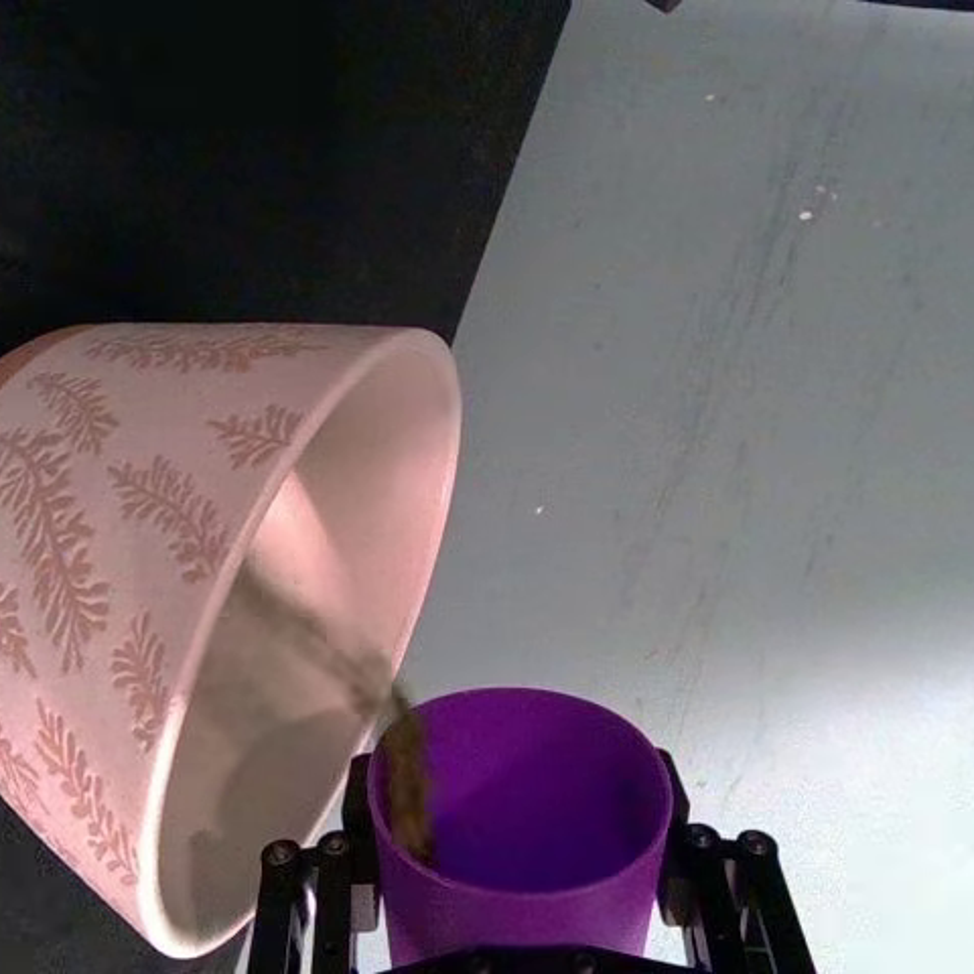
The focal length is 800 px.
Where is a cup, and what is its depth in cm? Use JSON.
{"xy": [161, 536], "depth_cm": 11.8}
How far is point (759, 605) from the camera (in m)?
0.69
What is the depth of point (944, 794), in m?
0.65
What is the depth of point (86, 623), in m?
0.12
